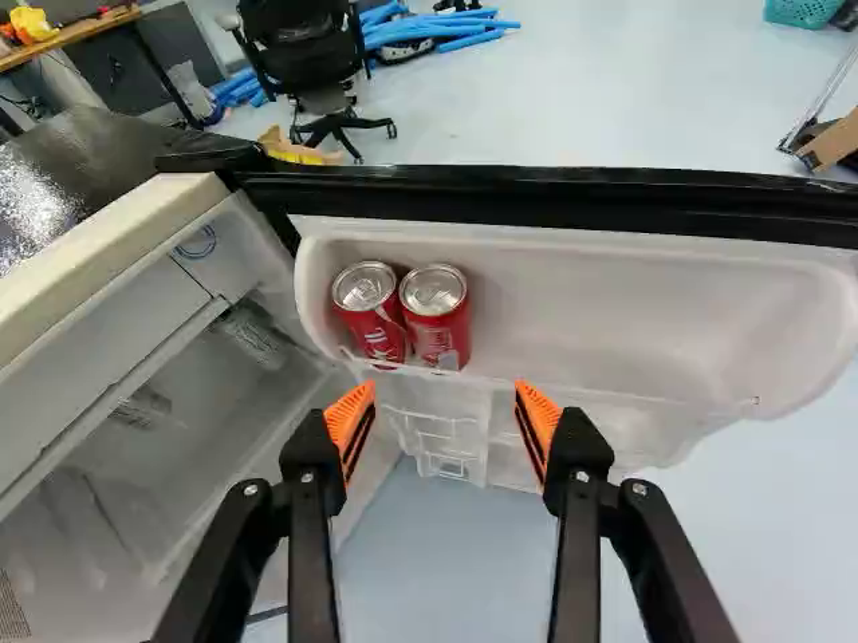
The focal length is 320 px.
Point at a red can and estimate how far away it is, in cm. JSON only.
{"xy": [433, 291], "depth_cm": 25.3}
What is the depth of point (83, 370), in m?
0.274
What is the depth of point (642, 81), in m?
1.966
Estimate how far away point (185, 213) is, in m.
0.239
